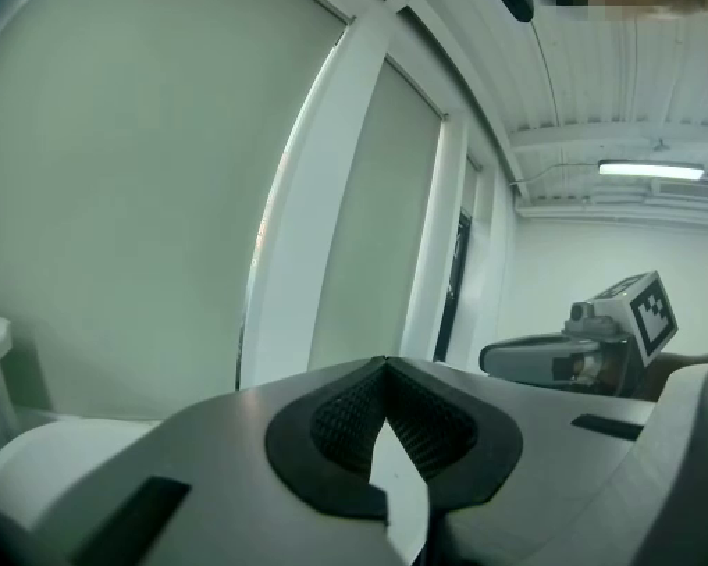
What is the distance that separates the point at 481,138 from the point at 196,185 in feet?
8.010

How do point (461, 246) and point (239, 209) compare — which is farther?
point (461, 246)

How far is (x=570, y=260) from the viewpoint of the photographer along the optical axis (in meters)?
2.307

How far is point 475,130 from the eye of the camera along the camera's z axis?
1.553 meters

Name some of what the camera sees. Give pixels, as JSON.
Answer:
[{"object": "white window post", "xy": [302, 206]}]

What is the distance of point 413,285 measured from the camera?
152.6 cm

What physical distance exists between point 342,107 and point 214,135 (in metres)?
0.540

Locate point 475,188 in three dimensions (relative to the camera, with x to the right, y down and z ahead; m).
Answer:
(1.460, -1.144, 2.128)

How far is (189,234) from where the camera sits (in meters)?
0.658

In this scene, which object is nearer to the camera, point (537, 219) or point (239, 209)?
point (239, 209)

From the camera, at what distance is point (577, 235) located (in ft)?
7.320

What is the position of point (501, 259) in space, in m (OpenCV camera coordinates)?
(1.938, -0.280, 2.351)

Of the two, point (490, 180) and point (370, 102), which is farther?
point (490, 180)

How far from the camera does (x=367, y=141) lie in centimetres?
106.3

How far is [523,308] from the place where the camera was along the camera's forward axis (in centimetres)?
278.1

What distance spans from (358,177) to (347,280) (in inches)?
22.65

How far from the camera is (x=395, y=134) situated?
3.882ft

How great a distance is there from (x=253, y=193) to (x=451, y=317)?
2.196 meters
